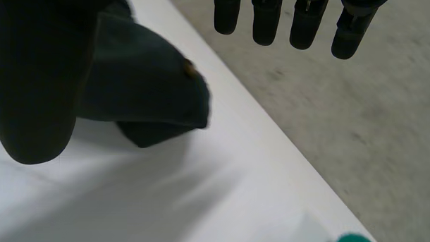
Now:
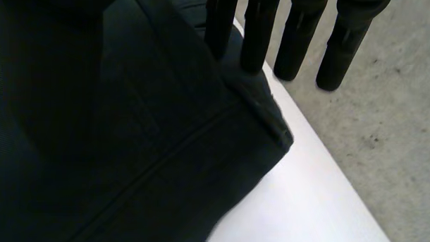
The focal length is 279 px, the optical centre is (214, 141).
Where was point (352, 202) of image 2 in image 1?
[266, 125]
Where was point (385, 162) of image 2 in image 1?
[288, 89]
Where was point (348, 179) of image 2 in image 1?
[263, 108]
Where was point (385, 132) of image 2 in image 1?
[284, 65]
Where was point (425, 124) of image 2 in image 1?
[310, 54]
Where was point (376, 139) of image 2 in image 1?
[279, 72]
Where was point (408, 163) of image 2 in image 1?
[303, 87]
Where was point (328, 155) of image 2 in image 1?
[245, 91]
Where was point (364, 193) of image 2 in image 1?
[276, 117]
